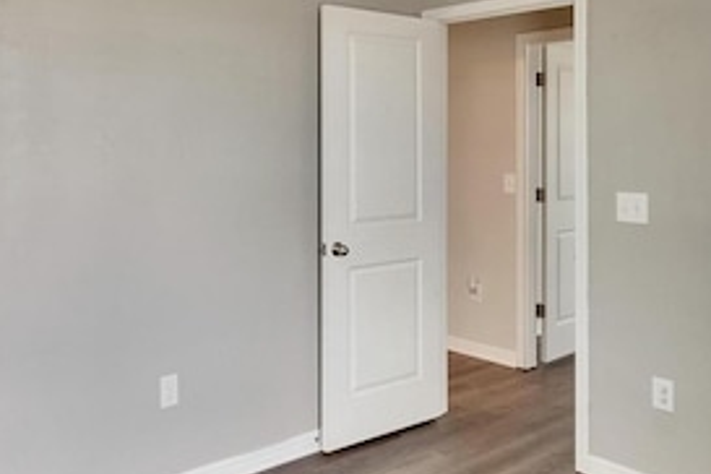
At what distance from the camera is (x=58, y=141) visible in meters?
2.55

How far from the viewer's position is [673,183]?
10.3 feet

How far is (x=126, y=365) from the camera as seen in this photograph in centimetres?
286

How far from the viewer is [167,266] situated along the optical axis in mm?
2953

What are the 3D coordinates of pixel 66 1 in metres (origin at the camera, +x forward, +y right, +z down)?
(2.49, -1.08, -0.87)

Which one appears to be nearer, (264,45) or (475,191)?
(264,45)

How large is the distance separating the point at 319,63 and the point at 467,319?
249cm

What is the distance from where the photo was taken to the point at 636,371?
11.0 feet

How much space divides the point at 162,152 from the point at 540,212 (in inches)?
112

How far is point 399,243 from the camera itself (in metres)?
3.75

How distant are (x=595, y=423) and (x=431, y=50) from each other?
190cm

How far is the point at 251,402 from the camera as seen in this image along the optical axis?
11.0 ft

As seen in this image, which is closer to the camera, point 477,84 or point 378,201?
point 378,201

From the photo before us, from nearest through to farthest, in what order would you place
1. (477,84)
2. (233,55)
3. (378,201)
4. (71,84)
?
(71,84) < (233,55) < (378,201) < (477,84)

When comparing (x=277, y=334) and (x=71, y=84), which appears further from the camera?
(x=277, y=334)

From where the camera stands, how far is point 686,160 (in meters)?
3.08

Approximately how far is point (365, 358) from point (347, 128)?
1.12 m

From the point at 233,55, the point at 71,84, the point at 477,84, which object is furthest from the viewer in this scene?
the point at 477,84

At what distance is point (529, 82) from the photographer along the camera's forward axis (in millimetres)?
4739

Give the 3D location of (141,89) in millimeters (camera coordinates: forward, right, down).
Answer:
(2771, -860, -591)

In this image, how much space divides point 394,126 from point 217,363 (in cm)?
143

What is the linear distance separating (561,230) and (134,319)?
10.4ft

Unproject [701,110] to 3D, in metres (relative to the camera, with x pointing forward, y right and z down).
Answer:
(3.01, 1.34, -0.52)
